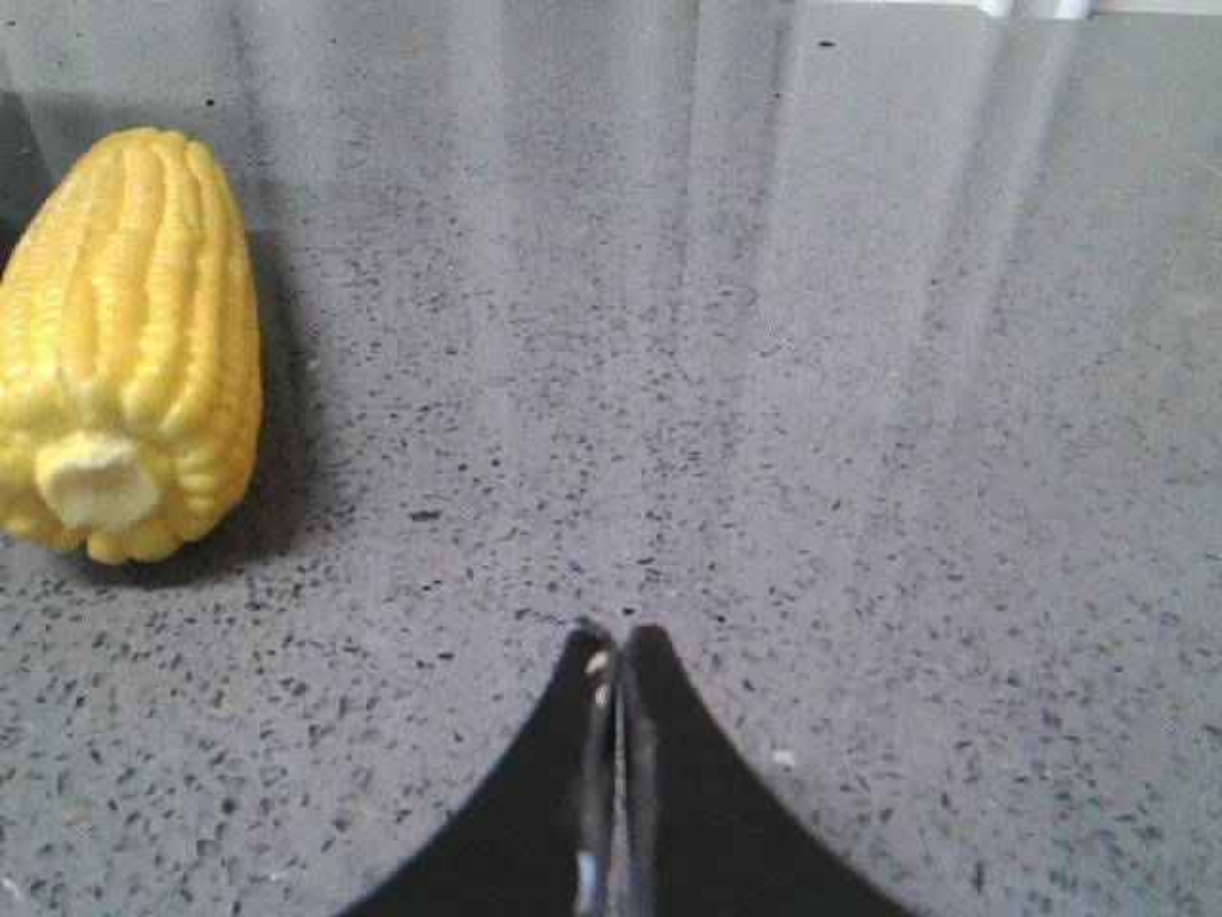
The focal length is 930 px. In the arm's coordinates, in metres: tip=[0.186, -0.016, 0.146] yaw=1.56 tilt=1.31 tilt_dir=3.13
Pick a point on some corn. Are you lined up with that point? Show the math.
Corn: pixel (130, 344)
Going straight down, the gripper lands at: (621, 868)
Offset right in the image ~ -0.086 m
Offset up in the image ~ 0.070 m
Image right, in the arm's axes = (cos(yaw), sin(yaw)) = (cos(1.56), sin(1.56)) = (0.011, 1.000)
Image up, in the arm's axes = (-sin(yaw), cos(yaw)) = (-1.000, 0.011)
Move = offset right * image right + offset up * image up = -0.086 * (0.011, 1.000) + 0.070 * (-1.000, 0.011) = (-0.071, -0.085) m
Target = tip + move = (0.186, -0.016) + (-0.071, -0.085) = (0.115, -0.101) m
Distance to move = sqrt((-0.071)**2 + (-0.085)**2) = 0.111 m
Lined up (within 0.02 m)? 0.111 >= 0.02, so no
